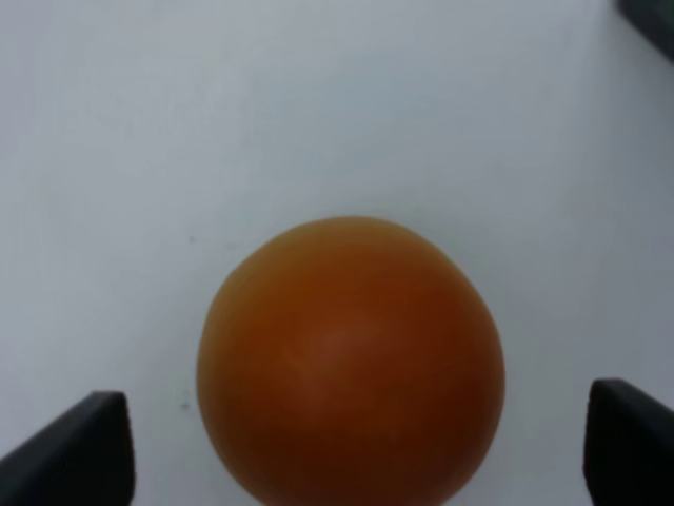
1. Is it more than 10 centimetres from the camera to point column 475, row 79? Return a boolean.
True
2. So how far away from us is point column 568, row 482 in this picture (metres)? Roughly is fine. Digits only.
0.18
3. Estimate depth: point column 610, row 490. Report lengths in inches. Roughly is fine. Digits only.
4
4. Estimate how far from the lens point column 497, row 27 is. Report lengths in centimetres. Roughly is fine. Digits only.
16
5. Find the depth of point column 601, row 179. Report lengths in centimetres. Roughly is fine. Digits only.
17
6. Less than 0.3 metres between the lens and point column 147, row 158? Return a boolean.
True
